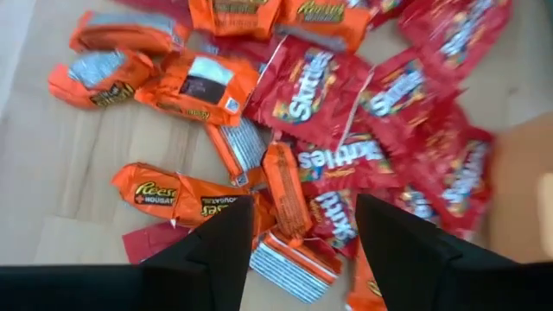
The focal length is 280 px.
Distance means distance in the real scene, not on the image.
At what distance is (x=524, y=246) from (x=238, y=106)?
19.9 cm

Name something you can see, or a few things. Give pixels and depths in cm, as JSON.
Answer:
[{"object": "orange wrapper", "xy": [289, 192], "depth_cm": 18.0}]

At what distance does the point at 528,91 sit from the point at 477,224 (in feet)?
0.40

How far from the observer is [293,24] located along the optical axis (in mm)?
206

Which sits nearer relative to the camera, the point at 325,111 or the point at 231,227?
the point at 231,227

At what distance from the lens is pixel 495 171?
0.20m

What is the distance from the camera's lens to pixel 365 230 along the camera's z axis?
0.310 ft

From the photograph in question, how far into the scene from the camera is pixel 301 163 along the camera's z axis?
0.19 metres

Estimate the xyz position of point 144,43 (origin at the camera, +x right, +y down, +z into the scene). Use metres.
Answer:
(-0.091, -0.078, 0.191)

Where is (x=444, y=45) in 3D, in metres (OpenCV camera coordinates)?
(0.129, -0.087, 0.216)

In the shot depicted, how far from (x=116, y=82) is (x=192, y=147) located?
6.6 centimetres

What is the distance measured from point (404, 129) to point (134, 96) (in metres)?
0.19

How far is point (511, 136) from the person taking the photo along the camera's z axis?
193mm

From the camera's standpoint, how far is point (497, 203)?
19.5 centimetres

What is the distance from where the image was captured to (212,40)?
0.20 m

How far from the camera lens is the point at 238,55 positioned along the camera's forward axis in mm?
204

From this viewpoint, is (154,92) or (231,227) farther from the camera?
(154,92)

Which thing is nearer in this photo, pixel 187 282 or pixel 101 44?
pixel 187 282
